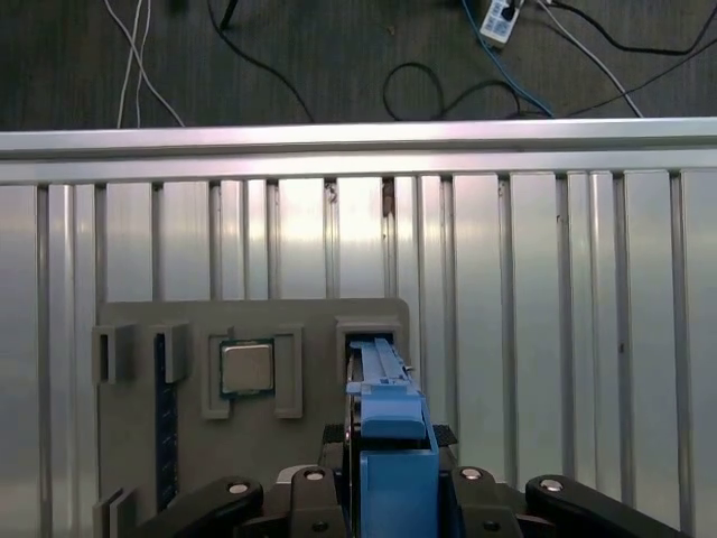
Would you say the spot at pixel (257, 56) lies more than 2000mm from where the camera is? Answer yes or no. no
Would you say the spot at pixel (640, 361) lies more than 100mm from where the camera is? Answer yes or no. yes
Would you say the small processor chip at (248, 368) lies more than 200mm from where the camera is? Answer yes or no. yes
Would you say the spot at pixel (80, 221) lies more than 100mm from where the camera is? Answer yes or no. yes
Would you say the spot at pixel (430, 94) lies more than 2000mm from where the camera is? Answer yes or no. no
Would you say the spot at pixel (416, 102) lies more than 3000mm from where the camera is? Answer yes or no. no
